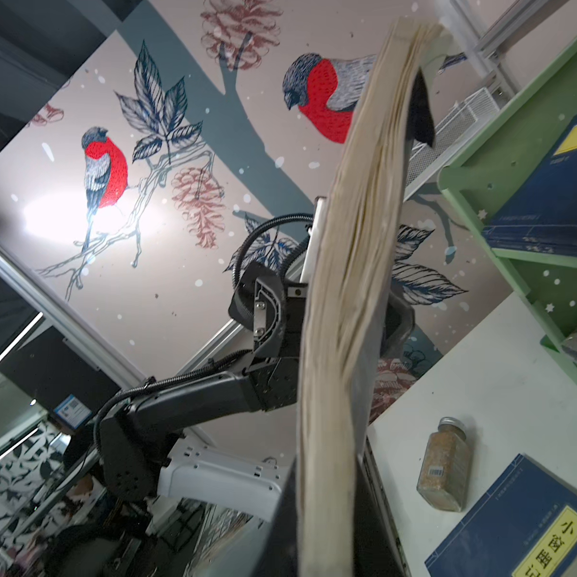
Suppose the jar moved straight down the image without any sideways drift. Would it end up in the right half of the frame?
yes

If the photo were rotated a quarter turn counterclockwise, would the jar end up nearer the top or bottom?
top

